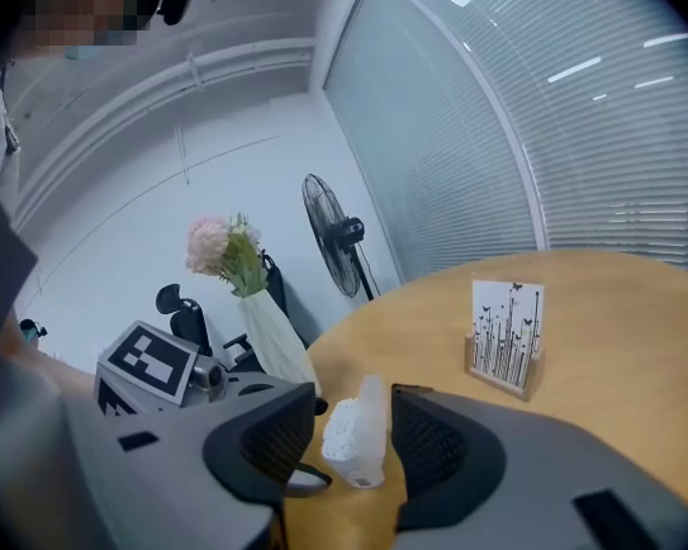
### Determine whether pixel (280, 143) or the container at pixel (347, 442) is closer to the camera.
the container at pixel (347, 442)

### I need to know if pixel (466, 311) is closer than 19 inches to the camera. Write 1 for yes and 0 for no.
1

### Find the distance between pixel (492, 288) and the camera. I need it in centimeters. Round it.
about 19 centimeters

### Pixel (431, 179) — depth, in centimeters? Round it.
about 88 centimeters

